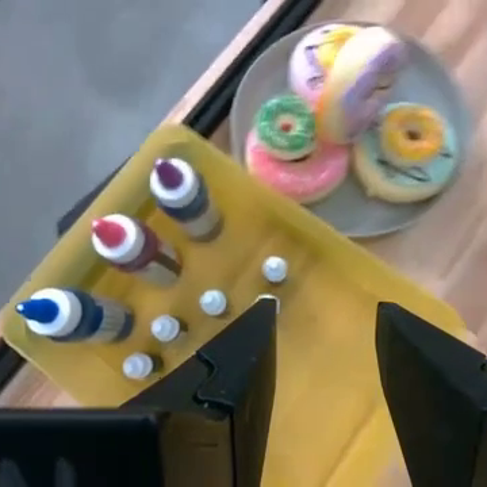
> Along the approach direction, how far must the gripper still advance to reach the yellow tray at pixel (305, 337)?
That'd be 19.9 cm.
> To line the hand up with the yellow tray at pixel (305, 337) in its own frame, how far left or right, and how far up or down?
It's 0.2 cm left and 12.6 cm down.
